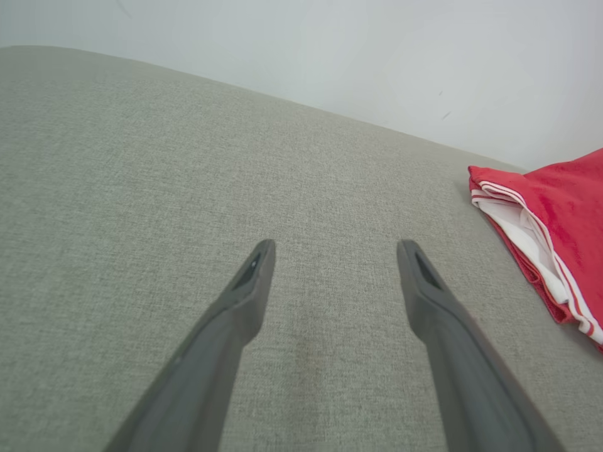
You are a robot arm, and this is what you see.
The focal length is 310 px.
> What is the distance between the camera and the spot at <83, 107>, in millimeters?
The z-distance from the camera to the spot at <83, 107> is 254 mm.
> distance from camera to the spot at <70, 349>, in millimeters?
Measured from the camera, the spot at <70, 349> is 135 mm away.
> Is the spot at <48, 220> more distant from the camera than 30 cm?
no
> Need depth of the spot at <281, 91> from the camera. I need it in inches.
In camera coordinates, the spot at <281, 91> has a depth of 20.9 in.
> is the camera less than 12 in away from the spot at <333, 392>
yes
